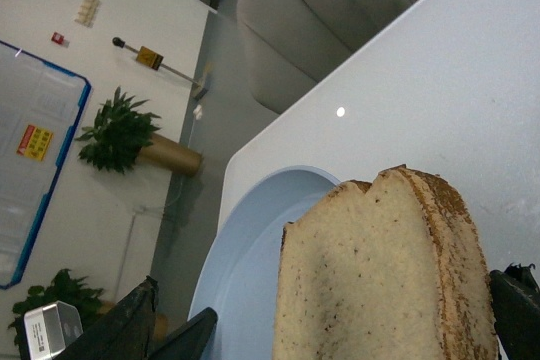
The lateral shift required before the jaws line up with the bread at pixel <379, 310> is 2 cm to the right.
